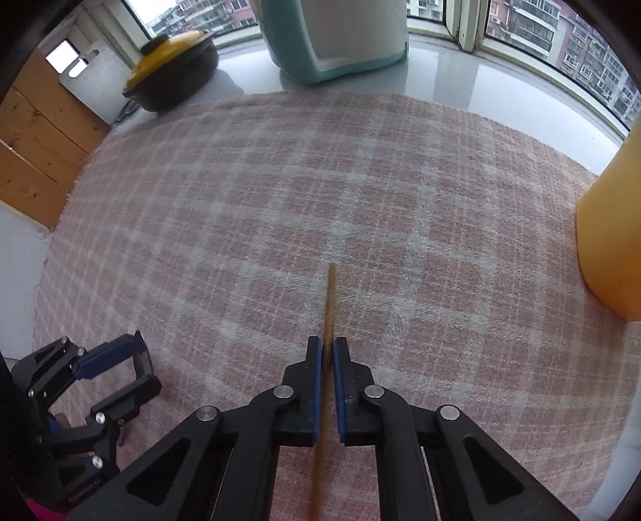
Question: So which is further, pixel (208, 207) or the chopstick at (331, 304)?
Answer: pixel (208, 207)

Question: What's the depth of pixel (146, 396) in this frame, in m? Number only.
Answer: 0.110

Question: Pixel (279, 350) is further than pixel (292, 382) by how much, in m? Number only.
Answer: 0.048

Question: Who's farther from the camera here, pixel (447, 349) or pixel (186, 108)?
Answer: pixel (186, 108)

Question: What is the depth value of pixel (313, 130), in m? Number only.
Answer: 0.175

